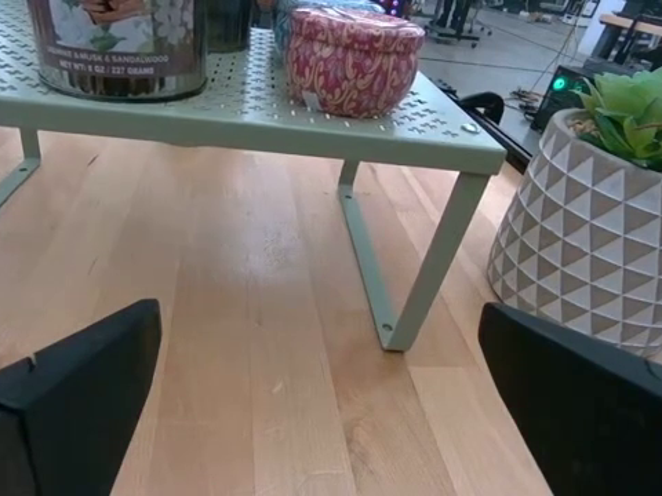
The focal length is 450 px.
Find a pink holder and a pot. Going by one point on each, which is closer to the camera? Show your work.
Pink holder: pixel (350, 57), depth ≈ 18.6 cm
Pot: pixel (608, 259), depth ≈ 25.6 cm
Comparison: 18.6 < 25.6
Answer: pink holder
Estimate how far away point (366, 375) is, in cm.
25.5
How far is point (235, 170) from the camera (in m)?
0.443
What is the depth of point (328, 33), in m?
0.185
